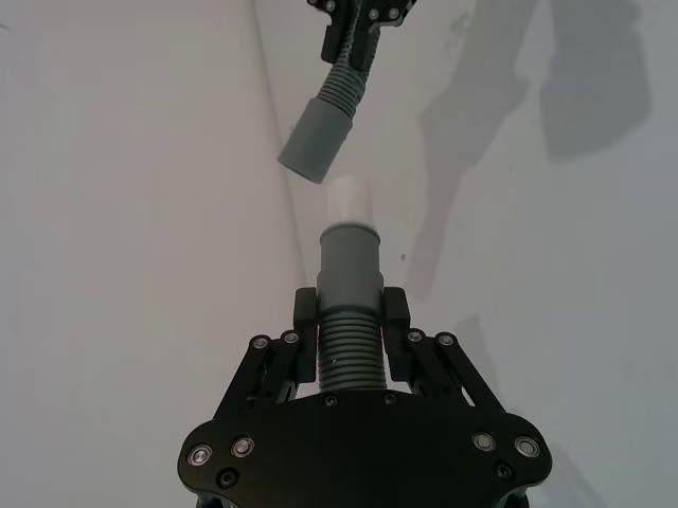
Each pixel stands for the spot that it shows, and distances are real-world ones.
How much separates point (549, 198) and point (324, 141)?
0.127 metres

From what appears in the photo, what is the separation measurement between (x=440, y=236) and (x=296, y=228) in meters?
0.261

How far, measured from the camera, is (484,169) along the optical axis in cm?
26.6

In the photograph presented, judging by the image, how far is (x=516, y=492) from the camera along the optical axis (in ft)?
0.316

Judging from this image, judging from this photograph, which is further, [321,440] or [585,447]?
[585,447]

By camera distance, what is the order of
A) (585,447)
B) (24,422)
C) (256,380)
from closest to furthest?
1. (256,380)
2. (585,447)
3. (24,422)

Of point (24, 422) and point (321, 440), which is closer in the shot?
point (321, 440)

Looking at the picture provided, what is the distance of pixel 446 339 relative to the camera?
0.149 m

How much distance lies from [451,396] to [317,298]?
63 millimetres

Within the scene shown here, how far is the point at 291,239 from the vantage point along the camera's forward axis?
53.0cm

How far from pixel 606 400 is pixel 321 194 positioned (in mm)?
333

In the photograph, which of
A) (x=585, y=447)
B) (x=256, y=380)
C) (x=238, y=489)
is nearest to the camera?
(x=238, y=489)

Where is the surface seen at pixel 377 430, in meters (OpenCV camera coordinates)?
(0.010, 0.046, 0.109)

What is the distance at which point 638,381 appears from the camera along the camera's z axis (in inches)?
7.31

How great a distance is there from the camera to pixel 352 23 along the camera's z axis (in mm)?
203

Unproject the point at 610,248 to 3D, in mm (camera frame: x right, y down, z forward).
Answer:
(132, -4, 200)

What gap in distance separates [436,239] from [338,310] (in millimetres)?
161

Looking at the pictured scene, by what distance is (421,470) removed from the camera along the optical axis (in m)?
0.099

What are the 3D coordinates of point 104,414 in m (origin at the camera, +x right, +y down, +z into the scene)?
(-0.217, 0.147, 0.383)

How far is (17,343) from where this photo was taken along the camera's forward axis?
36.9 cm

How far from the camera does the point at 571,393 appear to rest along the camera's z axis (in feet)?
0.679

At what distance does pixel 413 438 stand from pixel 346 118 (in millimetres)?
157

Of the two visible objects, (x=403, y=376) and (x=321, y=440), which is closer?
(x=321, y=440)
